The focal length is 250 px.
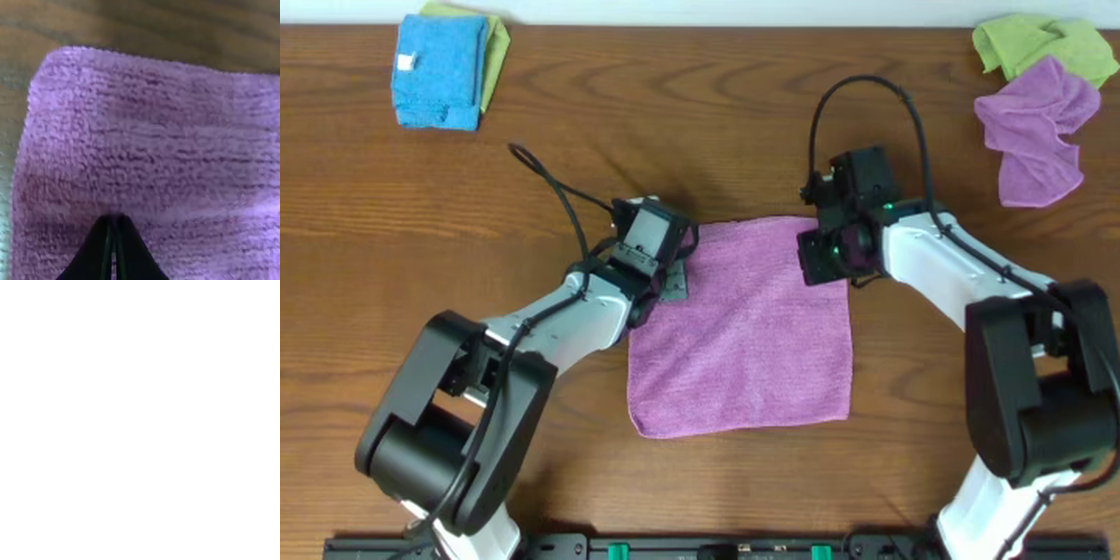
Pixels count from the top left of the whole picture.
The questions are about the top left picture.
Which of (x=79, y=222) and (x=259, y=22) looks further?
(x=259, y=22)

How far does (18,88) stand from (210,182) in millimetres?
82

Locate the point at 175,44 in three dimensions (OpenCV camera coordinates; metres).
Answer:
(0.015, -0.040, 0.109)

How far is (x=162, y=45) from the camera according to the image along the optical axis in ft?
0.352

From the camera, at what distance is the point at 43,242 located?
3.50 inches

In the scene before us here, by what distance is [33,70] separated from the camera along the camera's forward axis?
0.308 feet

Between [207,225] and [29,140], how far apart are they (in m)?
0.076

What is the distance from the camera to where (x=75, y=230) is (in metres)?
0.091

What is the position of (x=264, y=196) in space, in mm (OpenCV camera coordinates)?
(49, 23, 106)

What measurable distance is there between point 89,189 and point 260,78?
0.085 m

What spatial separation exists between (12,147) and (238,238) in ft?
0.317

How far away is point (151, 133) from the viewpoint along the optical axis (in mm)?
96

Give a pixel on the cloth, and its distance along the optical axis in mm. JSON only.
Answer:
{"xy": [188, 140], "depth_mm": 99}

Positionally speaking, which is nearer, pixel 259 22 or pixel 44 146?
pixel 44 146

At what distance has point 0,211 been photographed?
89 mm

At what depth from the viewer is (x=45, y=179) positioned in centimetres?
8.8

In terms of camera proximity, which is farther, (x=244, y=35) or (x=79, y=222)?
(x=244, y=35)

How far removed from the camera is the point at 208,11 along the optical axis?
0.370 feet
